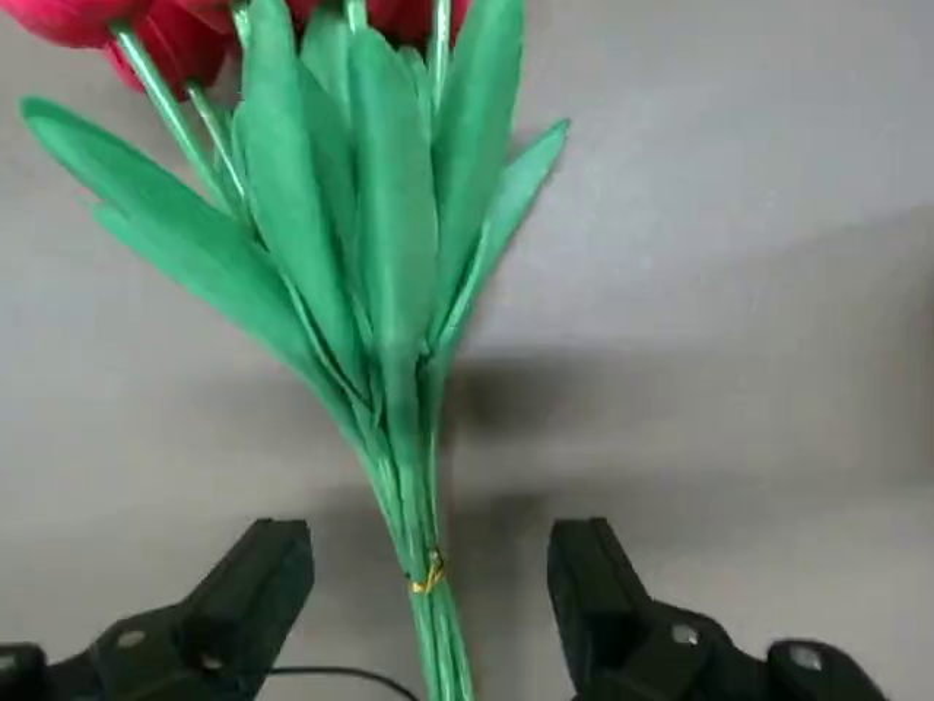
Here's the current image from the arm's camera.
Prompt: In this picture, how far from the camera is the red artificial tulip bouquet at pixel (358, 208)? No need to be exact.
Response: Its depth is about 14 cm.

